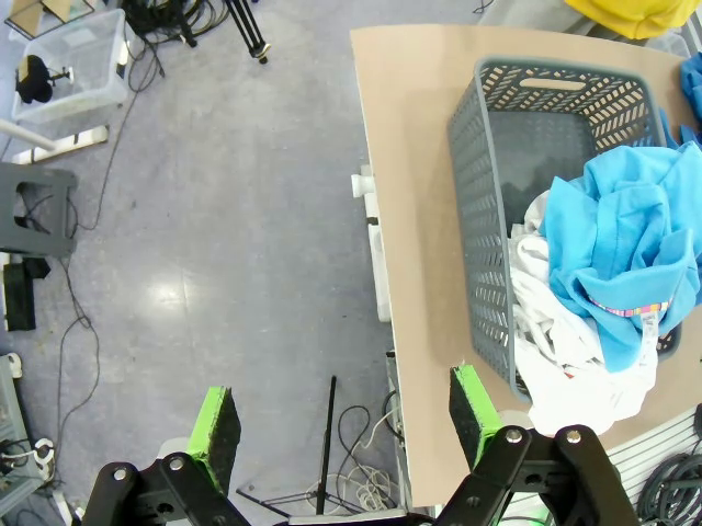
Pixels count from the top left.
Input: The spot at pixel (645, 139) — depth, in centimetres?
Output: roughly 33.1 cm
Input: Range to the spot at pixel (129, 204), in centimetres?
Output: roughly 127.7 cm
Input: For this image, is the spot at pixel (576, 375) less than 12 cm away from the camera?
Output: nope
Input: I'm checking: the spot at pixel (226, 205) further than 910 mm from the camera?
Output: yep
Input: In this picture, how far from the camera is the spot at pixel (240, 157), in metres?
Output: roughly 1.283 m
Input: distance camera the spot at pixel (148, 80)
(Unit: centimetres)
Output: roughly 126.5 cm
